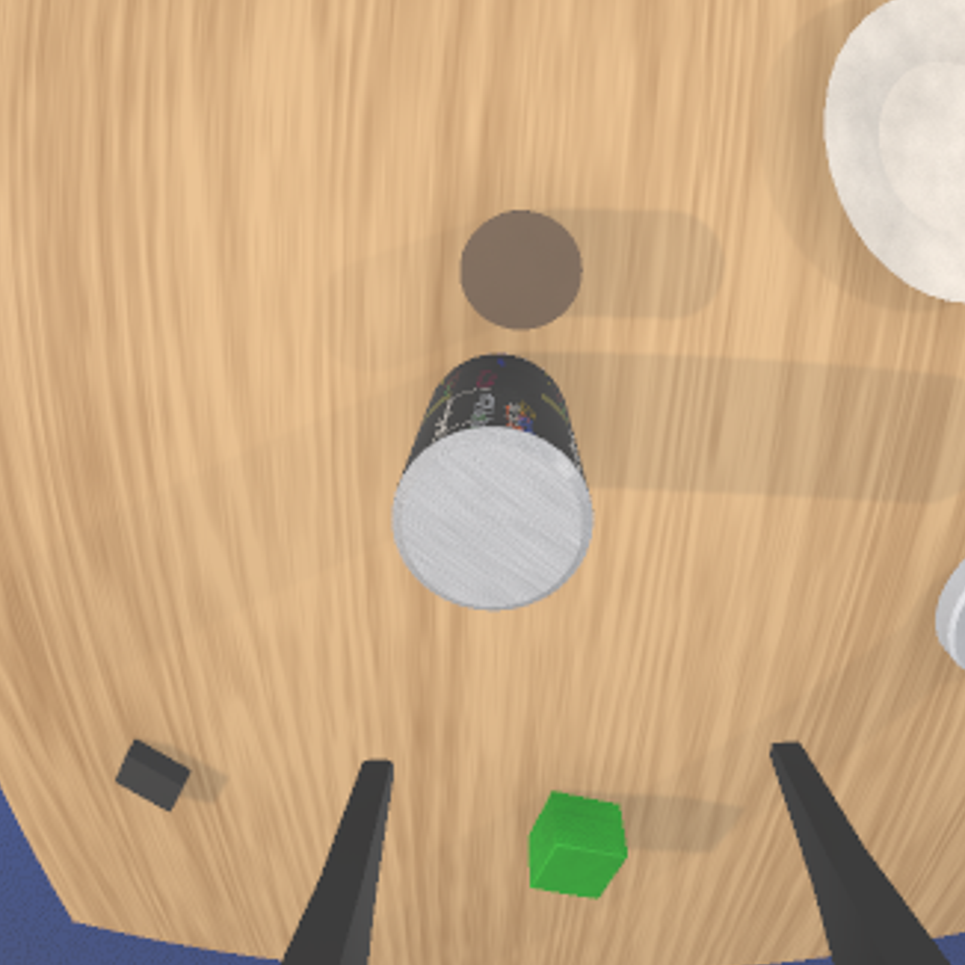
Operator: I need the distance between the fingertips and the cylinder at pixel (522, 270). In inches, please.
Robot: about 7.9 in
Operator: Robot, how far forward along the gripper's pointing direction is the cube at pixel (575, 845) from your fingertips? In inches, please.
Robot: about 7.1 in
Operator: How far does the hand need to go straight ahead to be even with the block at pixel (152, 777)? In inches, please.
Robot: about 8.0 in
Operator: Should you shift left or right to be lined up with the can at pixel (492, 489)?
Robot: left
